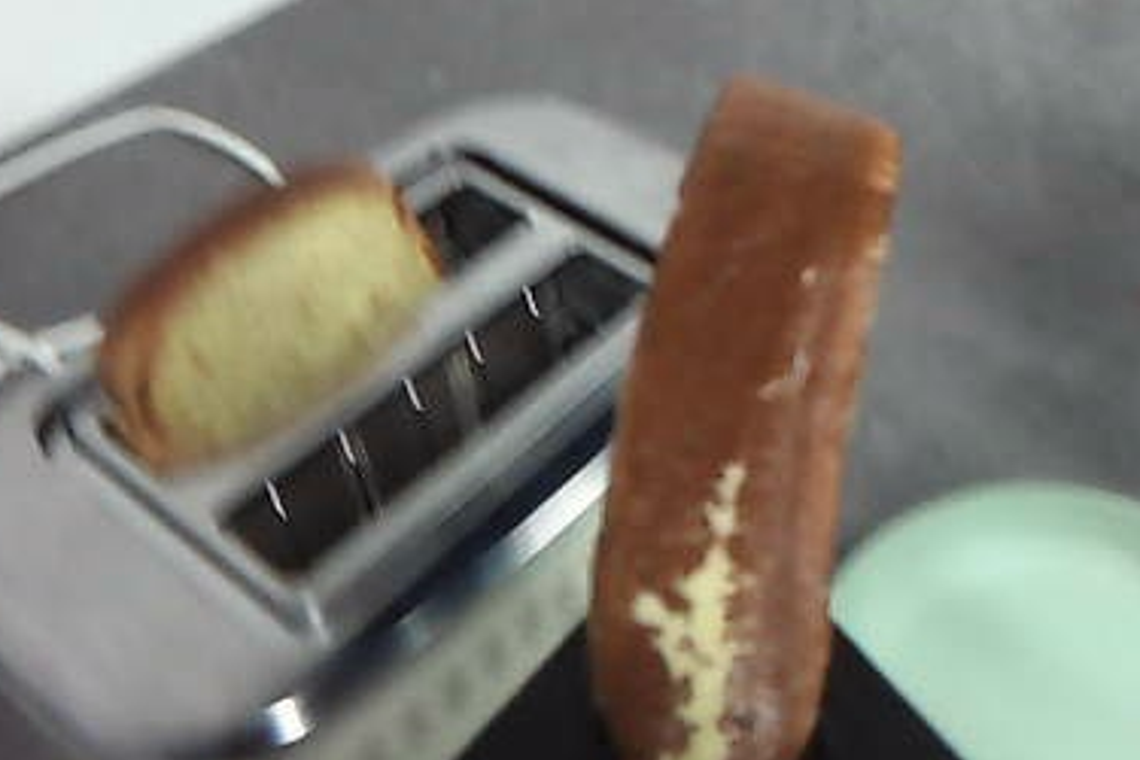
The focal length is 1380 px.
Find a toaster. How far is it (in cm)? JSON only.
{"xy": [253, 646], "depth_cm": 33.9}
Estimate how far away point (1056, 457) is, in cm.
61.7
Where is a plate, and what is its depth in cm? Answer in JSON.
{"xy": [1120, 676], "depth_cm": 53.5}
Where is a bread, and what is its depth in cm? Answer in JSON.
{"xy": [275, 305], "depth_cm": 39.8}
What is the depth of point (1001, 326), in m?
0.67
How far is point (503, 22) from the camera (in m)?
0.86
